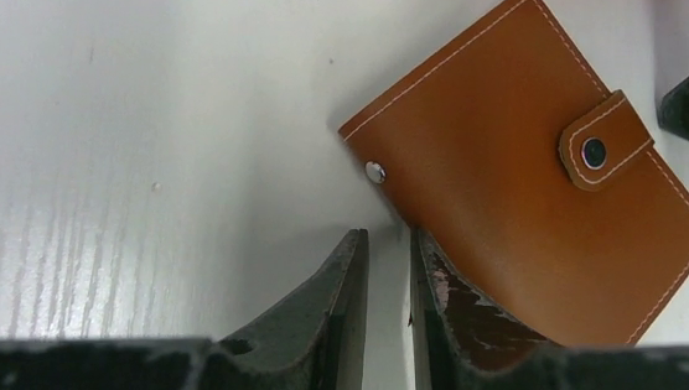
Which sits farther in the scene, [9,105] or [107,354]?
[9,105]

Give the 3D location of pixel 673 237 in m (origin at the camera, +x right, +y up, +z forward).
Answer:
(0.104, -0.014, 0.161)

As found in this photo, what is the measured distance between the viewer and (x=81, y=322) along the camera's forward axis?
0.137 m

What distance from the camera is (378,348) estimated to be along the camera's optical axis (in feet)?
0.499

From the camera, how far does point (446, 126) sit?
0.152m

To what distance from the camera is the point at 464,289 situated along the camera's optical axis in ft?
0.324

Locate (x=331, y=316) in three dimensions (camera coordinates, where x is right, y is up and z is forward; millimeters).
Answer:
(-2, -19, 87)

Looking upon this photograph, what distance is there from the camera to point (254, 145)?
150 millimetres

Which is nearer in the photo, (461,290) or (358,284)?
(461,290)

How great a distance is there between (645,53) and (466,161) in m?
0.093

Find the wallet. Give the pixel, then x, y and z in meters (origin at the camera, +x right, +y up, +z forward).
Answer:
(518, 187), at (0.051, 0.002, 0.154)

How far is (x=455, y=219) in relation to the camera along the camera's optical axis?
0.494 ft

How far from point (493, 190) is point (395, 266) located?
36 millimetres

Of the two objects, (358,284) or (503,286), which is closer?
(358,284)

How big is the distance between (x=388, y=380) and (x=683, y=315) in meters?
0.109

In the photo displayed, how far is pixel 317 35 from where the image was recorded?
15.8 cm

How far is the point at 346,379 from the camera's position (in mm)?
89

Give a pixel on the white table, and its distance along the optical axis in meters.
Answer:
(109, 63), 0.144 meters

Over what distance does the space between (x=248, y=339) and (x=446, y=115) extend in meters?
0.095
